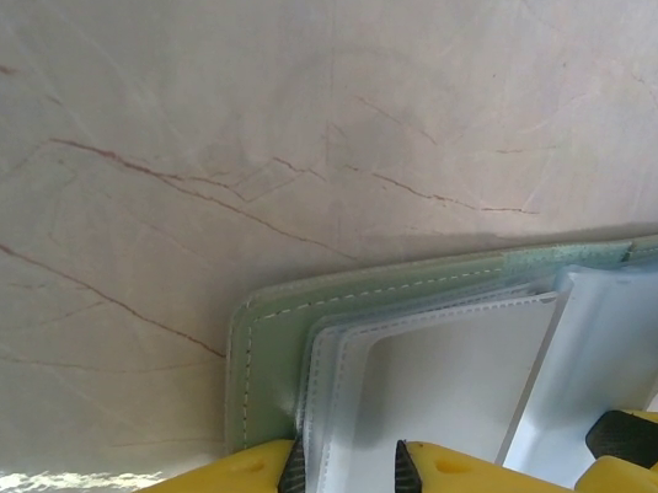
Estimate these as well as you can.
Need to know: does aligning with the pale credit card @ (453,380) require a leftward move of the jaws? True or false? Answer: False
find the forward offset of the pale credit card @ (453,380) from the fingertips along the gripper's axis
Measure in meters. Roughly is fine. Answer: 0.02 m
